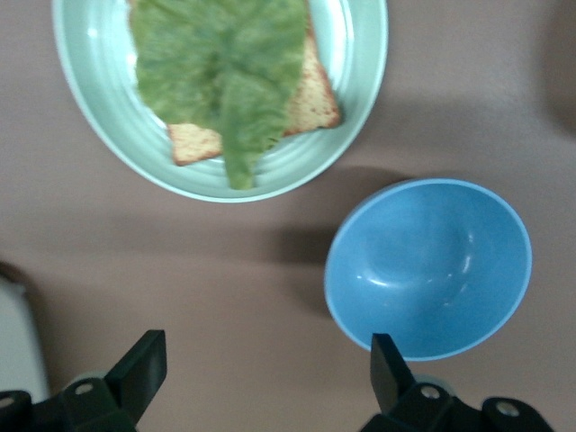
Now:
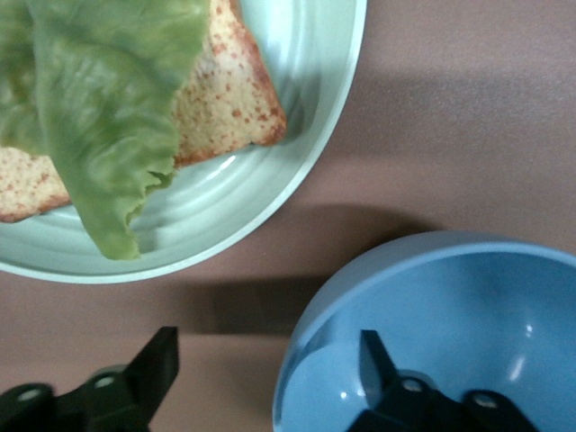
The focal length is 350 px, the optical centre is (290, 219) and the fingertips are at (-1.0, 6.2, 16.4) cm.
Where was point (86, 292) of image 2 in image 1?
[214, 207]
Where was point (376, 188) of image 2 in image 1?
[384, 157]
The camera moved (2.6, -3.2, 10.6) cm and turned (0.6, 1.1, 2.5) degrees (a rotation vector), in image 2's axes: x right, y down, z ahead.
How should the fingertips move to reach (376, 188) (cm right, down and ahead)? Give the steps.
In image 1: (384, 157)
Lens distortion: small
Corrected for the turn = (384, 157) rotated by (-0.6, -1.1, -2.5) degrees = (374, 157)
Shift in y = 157 − 188 = -31 px
Pixels from centre = 157 − 219 = -62 px
Depth = (focal length × move down − pixels from centre × move ahead) / shift = (350 × (-3.2) − (-62) × 10.6) / (-31) = (-1120 − (-657.2)) / (-31) = -462.8 / (-31) = 14.9 cm
Right of the camera = (x − centre x) × depth / focal length = (376 − 290) × 14.9 / 350 = 3.7 cm
Down from the camera = (y − centre y) × depth / focal length = (188 − 219) × 14.9 / 350 = -1.3 cm
Offset = (right, down, depth) − fingertips = (3.7, -1.3, 14.9) − (-1.0, 6.2, 16.4) = (4.7, -7.5, -1.5) cm
Is that point where the fingertips would close? no
